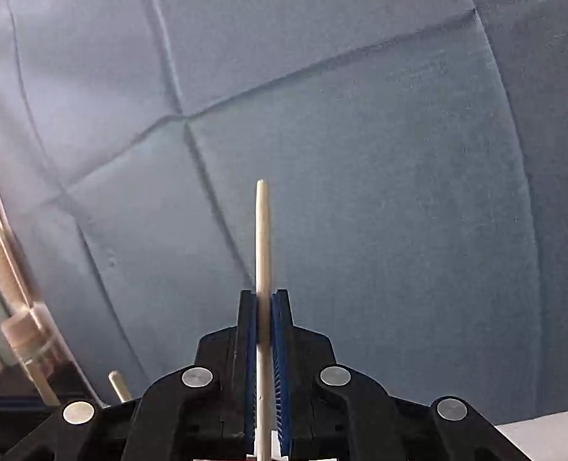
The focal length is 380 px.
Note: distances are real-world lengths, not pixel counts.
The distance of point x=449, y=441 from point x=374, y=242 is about 18.3 cm.
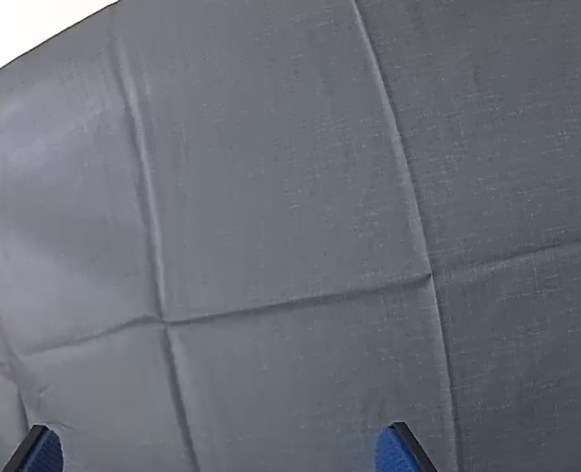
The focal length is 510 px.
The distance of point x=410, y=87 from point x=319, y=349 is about 19.8 cm.
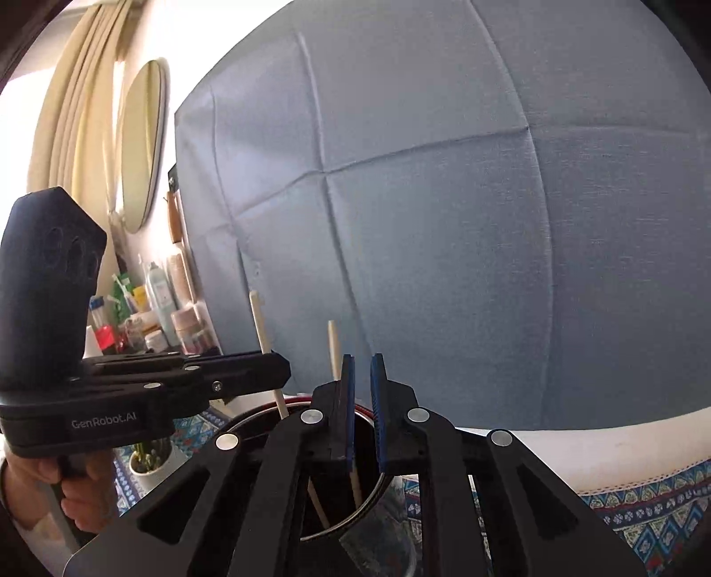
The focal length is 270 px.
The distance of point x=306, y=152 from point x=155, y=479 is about 40.2 cm.
